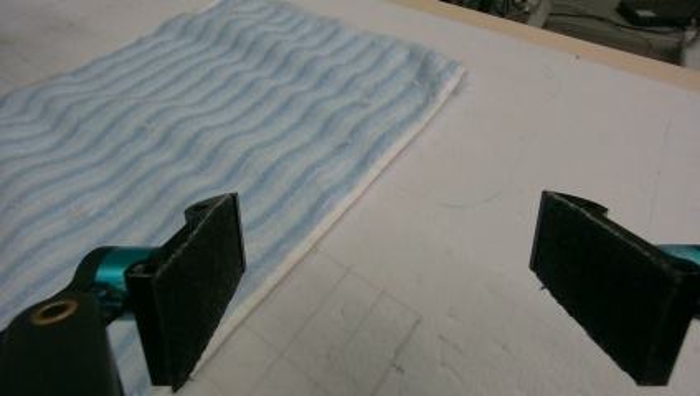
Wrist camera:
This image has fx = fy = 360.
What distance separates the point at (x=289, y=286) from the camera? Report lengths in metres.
0.168 m
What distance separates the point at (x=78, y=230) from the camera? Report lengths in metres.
0.187 m
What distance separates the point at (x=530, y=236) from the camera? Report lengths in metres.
0.183 m
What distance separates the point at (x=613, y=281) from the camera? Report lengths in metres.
0.073 m
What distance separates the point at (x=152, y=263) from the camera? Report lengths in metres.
0.067 m
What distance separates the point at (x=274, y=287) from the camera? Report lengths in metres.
0.167 m
